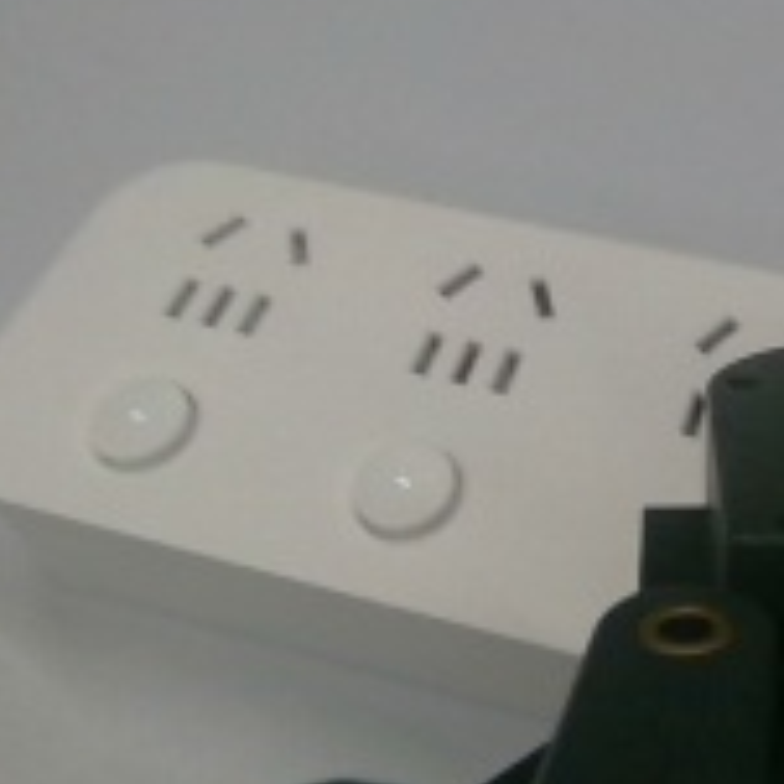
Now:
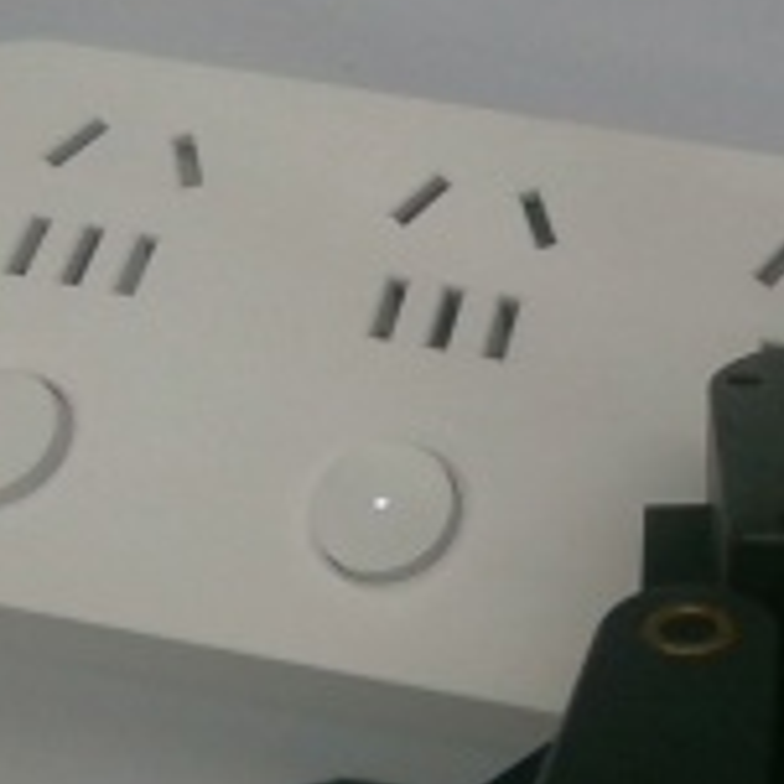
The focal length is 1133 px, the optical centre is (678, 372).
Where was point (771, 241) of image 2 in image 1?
[711, 321]
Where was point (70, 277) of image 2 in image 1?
[208, 320]
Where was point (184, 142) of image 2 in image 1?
[298, 234]
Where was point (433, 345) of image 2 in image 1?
[456, 381]
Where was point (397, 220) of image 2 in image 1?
[441, 294]
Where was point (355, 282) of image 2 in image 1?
[406, 335]
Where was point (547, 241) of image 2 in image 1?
[547, 314]
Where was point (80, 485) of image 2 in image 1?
[197, 460]
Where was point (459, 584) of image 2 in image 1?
[453, 543]
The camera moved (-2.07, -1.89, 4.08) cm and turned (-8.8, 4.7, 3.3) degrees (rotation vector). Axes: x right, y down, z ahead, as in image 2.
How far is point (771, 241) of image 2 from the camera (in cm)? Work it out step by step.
Match in image 1: (711, 321)
Lens distortion: small
With the camera's turn undone = (711, 321) rotated by (8.8, -4.7, -3.3) degrees = (609, 145)
Shift in x = 609 − 771 = -162 px
Pixels from centre = 609 − 678 = -69 px
Depth = (focal length × move right − pixels from centre × move ahead) / shift = (1133 × (-2.07) − (-69) × 4.08) / (-162) = (-2345.31 − (-281.52)) / (-162) = -2063.79 / (-162) = 12.7 cm
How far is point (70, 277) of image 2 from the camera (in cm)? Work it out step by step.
Match in image 1: (208, 320)
Lens distortion: small
With the camera's turn undone = (208, 320) rotated by (8.8, -4.7, -3.3) degrees = (78, 169)
Shift in y = 169 − 277 = -108 px
Pixels from centre = 169 − 372 = -203 px
Depth = (focal length × move down − pixels from centre × move ahead) / shift = (1133 × (-1.89) − (-203) × 4.08) / (-108) = (-2141.37 − (-828.24)) / (-108) = -1313.13 / (-108) = 12.2 cm
